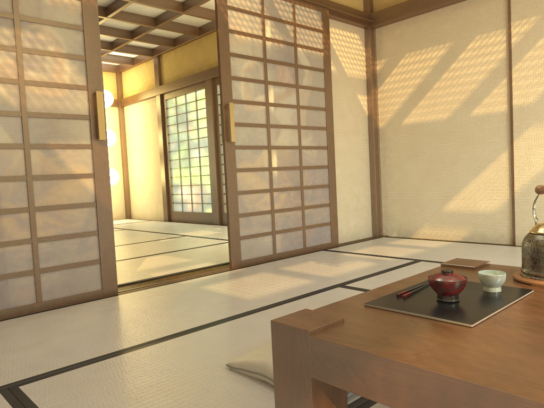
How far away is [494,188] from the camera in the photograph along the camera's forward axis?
426 cm

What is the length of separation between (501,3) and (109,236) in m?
3.77

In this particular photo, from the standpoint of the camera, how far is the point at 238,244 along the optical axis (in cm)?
373

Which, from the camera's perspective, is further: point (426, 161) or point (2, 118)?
point (426, 161)

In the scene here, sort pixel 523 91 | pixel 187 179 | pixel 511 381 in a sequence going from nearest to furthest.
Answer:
pixel 511 381 < pixel 523 91 < pixel 187 179

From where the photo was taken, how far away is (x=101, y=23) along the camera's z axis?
6437 millimetres

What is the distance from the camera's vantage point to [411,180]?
4.86 metres

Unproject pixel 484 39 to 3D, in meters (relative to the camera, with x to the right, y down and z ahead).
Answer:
(1.91, -1.47, 4.22)

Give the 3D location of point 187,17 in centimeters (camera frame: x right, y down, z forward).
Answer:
(-121, -267, 675)

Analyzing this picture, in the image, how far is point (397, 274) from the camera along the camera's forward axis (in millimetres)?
3177

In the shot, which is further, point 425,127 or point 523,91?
point 425,127

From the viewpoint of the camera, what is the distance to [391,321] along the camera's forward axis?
1152 mm

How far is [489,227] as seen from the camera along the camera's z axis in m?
4.32

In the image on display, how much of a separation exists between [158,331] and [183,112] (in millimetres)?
6068

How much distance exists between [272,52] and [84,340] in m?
2.77

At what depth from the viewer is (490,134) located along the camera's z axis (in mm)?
4250

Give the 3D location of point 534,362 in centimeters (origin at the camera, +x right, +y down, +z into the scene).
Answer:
(49, 29, 87)

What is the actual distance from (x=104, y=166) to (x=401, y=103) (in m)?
3.16

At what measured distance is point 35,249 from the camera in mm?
2714

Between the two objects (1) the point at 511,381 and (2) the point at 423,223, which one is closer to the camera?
(1) the point at 511,381

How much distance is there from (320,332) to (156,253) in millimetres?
3818

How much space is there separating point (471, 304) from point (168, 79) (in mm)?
7592

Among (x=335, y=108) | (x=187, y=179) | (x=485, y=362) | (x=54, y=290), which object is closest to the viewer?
(x=485, y=362)
